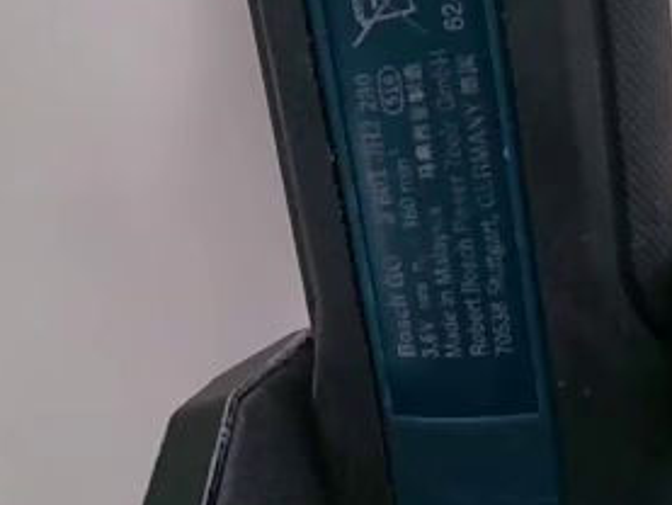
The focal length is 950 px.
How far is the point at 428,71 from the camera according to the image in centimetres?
6.9

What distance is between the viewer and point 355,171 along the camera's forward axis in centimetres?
7.3

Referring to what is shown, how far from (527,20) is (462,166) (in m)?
0.01

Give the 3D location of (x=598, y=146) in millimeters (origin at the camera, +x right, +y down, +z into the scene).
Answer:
(19, -8, 69)

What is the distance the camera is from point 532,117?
68 mm

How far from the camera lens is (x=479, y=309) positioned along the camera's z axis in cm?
7.2

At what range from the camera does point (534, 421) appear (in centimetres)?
7.4

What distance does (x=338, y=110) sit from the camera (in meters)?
0.07

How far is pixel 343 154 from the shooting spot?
0.07m

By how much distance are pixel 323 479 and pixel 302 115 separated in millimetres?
34

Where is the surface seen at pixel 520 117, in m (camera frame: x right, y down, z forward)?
(0.013, -0.010, 0.068)

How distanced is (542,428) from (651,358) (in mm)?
10

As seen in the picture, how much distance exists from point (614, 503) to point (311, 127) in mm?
39

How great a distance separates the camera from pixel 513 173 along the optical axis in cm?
6.9

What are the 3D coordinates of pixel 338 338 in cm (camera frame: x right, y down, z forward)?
(0.0, 0.7, 7.8)

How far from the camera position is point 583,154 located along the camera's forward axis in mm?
69
